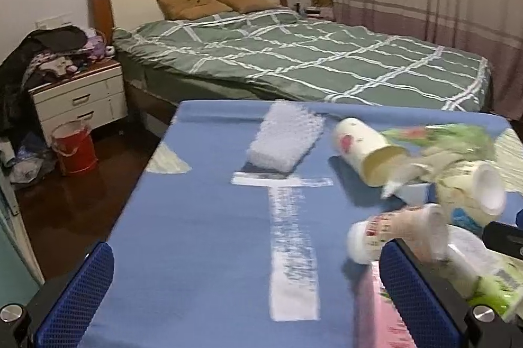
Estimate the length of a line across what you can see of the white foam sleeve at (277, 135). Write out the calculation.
Real size ≈ 7.7 cm
Opposite edges: (260, 127), (309, 151)
Apparent size = sqrt((309 - 260)^2 + (151 - 127)^2) = 55 px
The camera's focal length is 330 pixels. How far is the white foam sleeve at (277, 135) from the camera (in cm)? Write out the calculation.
Distance = focal length * real size / apparent size = 330 * 7.7 / 55 = 46.2 cm
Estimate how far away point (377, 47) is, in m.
1.787
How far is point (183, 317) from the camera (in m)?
0.237
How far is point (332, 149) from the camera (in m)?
0.448
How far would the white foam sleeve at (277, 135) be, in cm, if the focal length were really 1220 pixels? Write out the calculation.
Distance = focal length * real size / apparent size = 1220 * 7.7 / 55 = 170.8 cm
